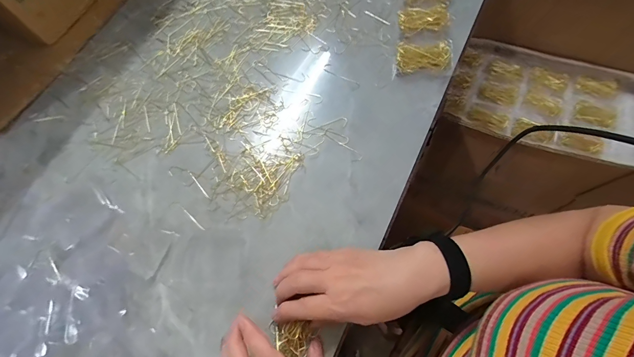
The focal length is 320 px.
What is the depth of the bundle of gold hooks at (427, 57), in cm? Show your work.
Edge pixels: (396, 58), (451, 56)
True size ≈ 7.6 cm
Apparent size = √((451 - 396)² + (58 - 56)²) = 55 px
Distance from the camera = focal length × true size / apparent size = 320 × 7.6 / 55 = 44.2 cm
